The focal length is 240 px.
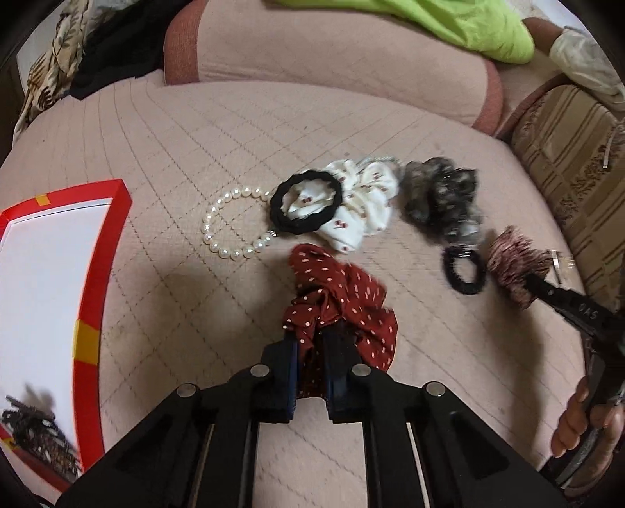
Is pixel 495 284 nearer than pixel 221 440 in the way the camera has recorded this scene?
No

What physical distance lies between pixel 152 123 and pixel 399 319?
0.37 meters

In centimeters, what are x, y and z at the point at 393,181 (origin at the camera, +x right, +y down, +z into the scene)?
(7.3, -6.9, 19.4)

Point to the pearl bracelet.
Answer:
(231, 226)

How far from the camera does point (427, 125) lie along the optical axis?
0.34m

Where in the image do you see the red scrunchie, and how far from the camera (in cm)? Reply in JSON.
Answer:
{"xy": [340, 301], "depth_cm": 11.2}

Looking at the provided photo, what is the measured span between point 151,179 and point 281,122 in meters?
0.17

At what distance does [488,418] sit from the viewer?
0.13m

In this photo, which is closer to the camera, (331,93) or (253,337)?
(253,337)

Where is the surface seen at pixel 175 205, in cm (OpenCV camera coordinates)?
(-11.8, -4.8, 18.1)

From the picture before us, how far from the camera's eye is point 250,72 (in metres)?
0.34

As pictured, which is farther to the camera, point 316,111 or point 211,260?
point 316,111

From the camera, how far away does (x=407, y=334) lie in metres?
0.16

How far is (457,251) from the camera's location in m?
0.20

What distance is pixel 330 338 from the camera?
0.312 ft

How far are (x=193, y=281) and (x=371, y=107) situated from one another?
366 mm

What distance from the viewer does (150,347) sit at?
12.7 cm

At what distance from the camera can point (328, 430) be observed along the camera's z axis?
123 millimetres

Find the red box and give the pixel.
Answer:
[97,273]

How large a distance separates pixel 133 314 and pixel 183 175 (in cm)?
13.6
